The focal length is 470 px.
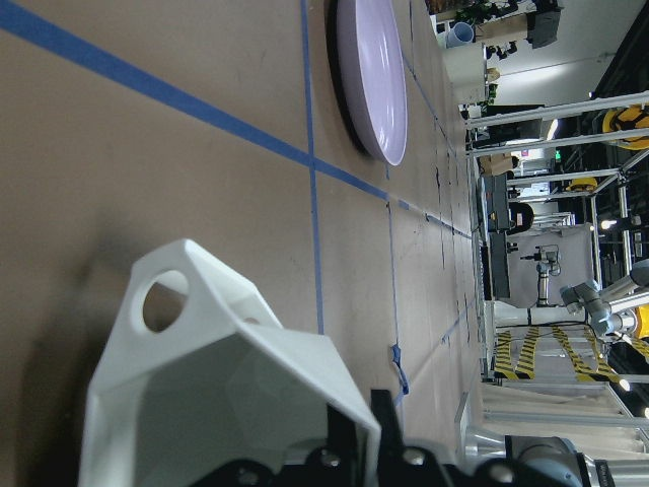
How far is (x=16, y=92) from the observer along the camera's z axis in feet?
0.44

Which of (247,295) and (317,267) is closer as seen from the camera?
(247,295)

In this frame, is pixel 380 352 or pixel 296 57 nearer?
pixel 296 57

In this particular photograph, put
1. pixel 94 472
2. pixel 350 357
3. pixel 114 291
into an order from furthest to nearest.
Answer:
pixel 350 357
pixel 114 291
pixel 94 472

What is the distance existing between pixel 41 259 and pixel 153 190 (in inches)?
2.22

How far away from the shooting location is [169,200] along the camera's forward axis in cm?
19.6

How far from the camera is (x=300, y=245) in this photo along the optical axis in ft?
1.05

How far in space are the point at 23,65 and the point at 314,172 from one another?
228mm

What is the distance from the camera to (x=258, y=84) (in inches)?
10.82

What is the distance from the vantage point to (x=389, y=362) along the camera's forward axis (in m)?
0.52

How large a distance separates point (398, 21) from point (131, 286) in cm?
66.8

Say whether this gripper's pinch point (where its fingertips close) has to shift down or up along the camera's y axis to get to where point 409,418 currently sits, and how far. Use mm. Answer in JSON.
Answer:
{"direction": "down", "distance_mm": 166}

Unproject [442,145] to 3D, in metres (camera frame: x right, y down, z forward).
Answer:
(0.279, -0.239, 1.153)

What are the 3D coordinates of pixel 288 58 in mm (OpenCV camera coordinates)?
(-27, -125, 318)

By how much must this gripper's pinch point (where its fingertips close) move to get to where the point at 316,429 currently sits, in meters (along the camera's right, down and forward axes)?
(-0.016, 0.009, 0.010)

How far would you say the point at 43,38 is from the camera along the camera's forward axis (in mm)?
144

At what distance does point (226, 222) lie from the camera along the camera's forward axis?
235 mm

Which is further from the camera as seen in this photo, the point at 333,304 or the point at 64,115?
the point at 333,304

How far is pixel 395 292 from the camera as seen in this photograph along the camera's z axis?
1.879ft

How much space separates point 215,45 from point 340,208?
0.624ft

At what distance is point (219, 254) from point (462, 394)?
1.13 m

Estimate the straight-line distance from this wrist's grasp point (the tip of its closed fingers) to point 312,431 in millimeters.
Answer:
24

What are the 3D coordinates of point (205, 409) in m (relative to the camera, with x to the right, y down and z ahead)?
(-0.046, 0.062, 0.173)

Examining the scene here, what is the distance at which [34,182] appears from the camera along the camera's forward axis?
0.14 metres

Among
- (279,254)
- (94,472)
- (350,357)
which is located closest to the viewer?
(94,472)

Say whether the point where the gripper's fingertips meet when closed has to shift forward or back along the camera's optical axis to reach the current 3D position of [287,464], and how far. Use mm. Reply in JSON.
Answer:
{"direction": "back", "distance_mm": 42}

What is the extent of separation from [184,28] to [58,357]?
0.491ft
